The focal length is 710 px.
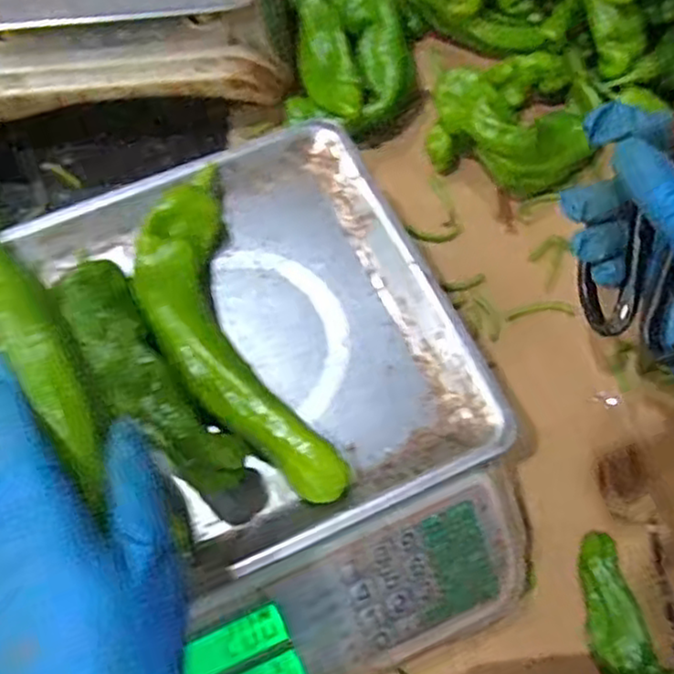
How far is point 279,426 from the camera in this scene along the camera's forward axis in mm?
364

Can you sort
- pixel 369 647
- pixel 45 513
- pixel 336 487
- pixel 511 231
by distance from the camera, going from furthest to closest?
pixel 511 231
pixel 369 647
pixel 336 487
pixel 45 513

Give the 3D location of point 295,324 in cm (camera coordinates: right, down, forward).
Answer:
(-2.4, -0.7, 41.9)

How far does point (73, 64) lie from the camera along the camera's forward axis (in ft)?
1.766

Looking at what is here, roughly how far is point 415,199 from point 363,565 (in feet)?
1.026

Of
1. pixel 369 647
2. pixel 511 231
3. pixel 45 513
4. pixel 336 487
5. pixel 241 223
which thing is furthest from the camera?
pixel 511 231

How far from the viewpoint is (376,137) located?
0.588m

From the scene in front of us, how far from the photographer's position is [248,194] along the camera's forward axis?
1.487 ft

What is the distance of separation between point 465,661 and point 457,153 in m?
0.378

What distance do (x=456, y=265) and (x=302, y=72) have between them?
0.669 ft

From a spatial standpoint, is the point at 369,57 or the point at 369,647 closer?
the point at 369,647

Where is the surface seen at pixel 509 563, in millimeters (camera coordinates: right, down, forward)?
(102, 134, 422)

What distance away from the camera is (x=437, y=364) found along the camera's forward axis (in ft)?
1.319

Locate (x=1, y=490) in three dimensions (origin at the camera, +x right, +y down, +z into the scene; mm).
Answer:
(-123, 56, 262)

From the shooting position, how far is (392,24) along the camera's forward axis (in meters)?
0.574

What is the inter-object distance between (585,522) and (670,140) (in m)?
0.261

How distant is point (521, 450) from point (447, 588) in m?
0.128

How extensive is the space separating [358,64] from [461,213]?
0.149 meters

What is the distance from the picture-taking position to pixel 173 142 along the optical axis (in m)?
0.625

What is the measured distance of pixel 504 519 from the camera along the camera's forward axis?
0.420m

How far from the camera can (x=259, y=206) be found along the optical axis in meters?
0.451

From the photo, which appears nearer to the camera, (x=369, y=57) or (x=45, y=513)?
(x=45, y=513)

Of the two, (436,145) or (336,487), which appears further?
(436,145)
